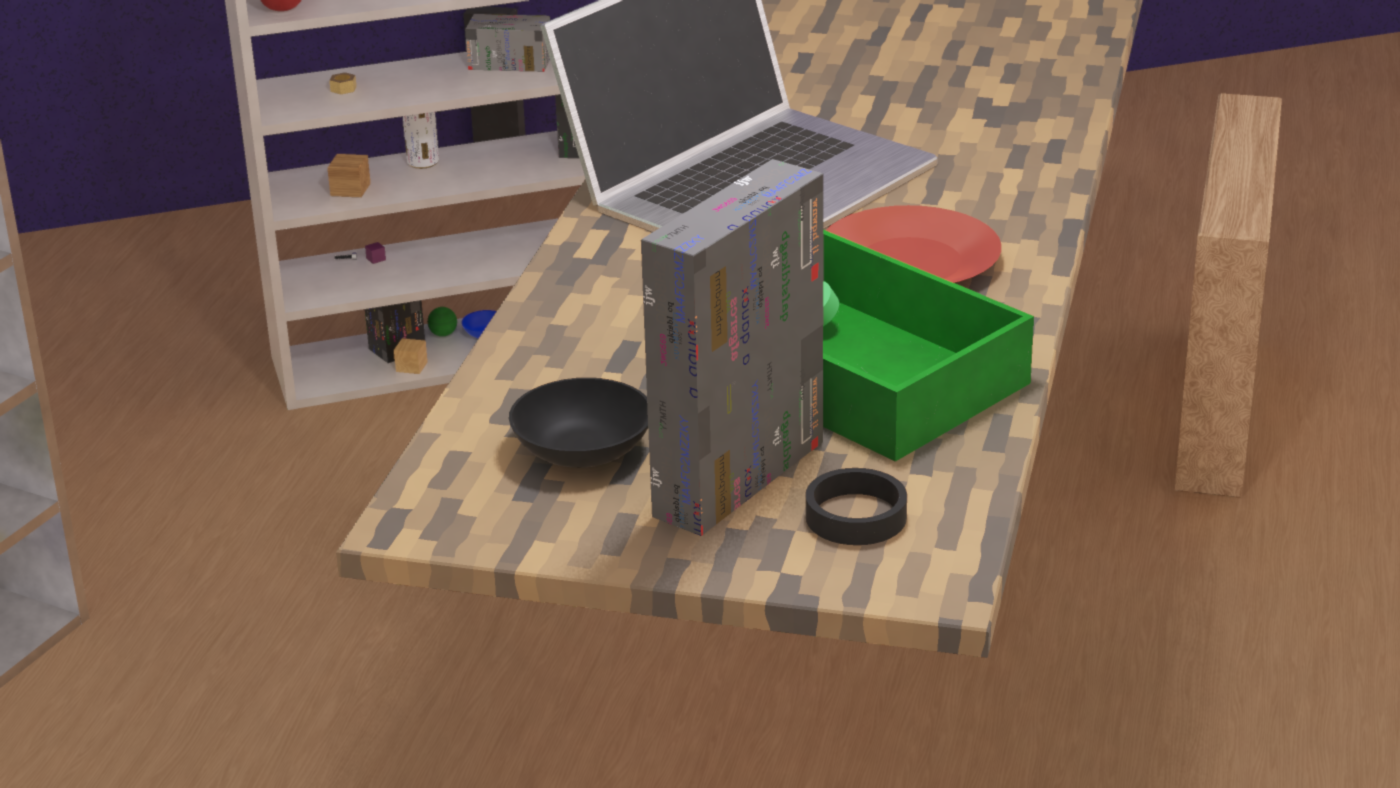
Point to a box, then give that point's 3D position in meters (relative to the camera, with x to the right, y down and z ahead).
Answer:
(734,343), at (0.030, -0.044, 2.074)

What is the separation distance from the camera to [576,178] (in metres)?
3.946

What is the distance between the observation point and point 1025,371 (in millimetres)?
2328

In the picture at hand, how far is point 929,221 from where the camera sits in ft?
8.614

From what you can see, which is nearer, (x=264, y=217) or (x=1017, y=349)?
(x=1017, y=349)

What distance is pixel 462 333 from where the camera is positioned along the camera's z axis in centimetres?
418.0

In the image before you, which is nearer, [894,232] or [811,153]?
[894,232]

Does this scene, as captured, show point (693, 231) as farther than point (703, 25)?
No

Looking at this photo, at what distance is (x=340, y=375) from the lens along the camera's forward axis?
406.1 centimetres

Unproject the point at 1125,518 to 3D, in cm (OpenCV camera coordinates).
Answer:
(65.1, 19.0, 365.2)

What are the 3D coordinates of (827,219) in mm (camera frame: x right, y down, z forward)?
(141, -193, 2644)

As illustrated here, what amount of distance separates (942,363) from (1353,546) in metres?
1.560

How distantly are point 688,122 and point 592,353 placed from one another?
1.553 ft

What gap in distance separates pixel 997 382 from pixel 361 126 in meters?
2.637

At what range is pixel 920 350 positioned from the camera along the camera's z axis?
239.8 cm

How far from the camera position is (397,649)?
3.404 meters

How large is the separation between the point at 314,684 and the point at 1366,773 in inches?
56.28

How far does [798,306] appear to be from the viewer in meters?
2.145

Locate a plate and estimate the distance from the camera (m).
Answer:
(925, 238), 2.612 m
